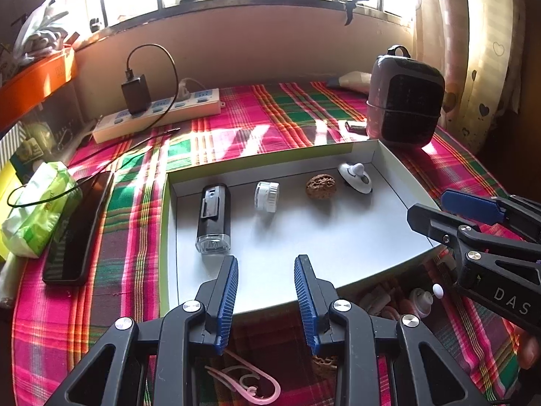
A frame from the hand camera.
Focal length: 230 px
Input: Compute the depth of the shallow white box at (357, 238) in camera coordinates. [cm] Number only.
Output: 19.4
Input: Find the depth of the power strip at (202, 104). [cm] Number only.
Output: 35.1
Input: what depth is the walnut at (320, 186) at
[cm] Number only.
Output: 20.8
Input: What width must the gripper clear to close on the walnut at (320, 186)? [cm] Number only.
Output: 2.9
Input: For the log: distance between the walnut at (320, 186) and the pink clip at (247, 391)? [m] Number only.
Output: 0.177
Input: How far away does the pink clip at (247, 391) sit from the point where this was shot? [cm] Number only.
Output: 10.3
